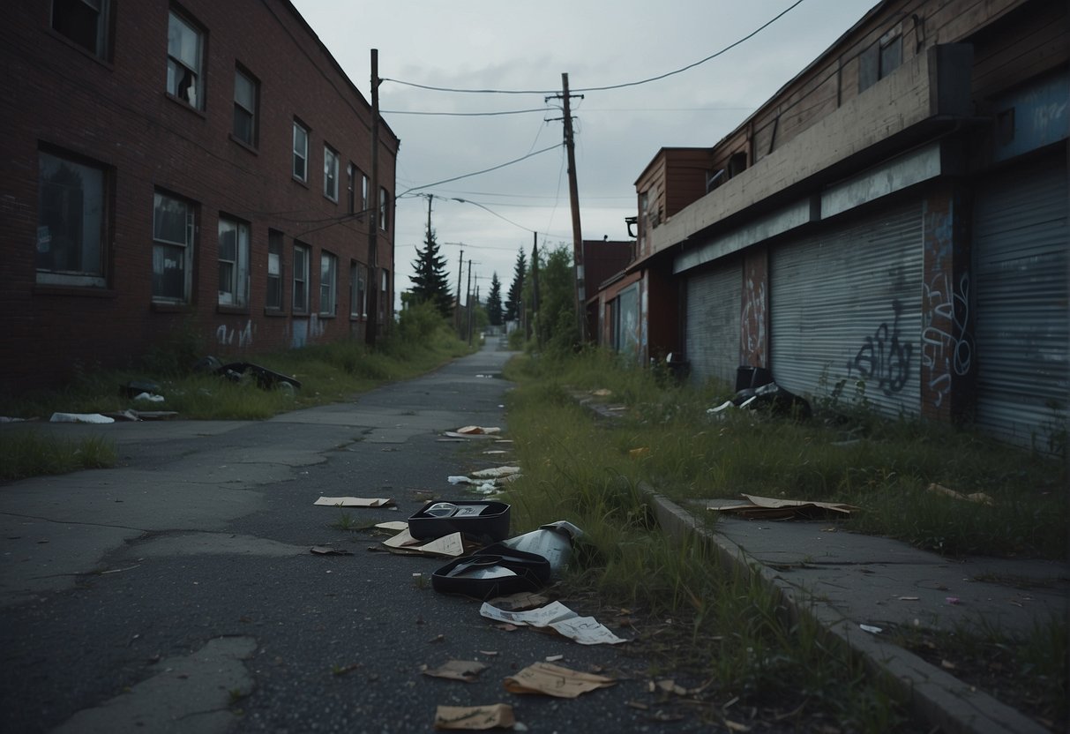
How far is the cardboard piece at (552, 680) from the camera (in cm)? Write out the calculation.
Edge pixels: (506, 677), (608, 687)
True size ~ 35.7 cm
Size in pixels = sqrt((608 - 506)**2 + (687 - 677)**2) = 102 px
Focal length ~ 760 px
Depth = focal length * true size / size in pixels = 760 * 35.7 / 102 = 266.0 cm
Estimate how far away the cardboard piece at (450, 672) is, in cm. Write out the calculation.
Edge pixels: (423, 666), (486, 669)
True size ~ 22.4 cm
Size in pixels = sqrt((486 - 423)**2 + (669 - 666)**2) = 63 px
Depth = focal length * true size / size in pixels = 760 * 22.4 / 63 = 270.2 cm
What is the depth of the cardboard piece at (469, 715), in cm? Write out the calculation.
Edge pixels: (434, 719), (514, 716)
True size ~ 24.8 cm
Size in pixels = sqrt((514 - 434)**2 + (719 - 716)**2) = 80 px
Depth = focal length * true size / size in pixels = 760 * 24.8 / 80 = 235.6 cm
